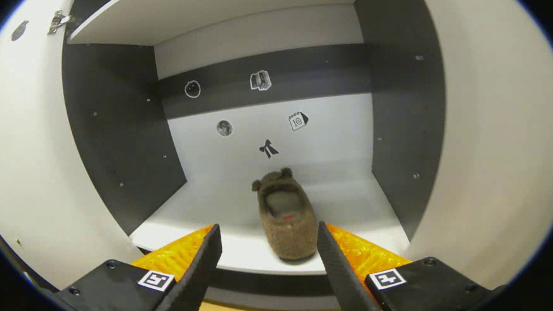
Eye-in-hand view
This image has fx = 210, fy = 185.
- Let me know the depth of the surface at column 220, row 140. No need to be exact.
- about 48 cm
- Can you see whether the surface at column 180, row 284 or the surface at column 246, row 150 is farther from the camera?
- the surface at column 246, row 150
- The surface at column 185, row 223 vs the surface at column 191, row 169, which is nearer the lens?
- the surface at column 185, row 223
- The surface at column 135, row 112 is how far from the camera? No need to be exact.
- about 36 cm
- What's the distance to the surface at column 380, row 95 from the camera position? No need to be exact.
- about 33 cm
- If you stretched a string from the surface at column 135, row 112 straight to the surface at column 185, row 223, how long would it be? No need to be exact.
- about 29 cm
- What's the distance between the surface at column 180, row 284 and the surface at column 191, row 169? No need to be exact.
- about 50 cm
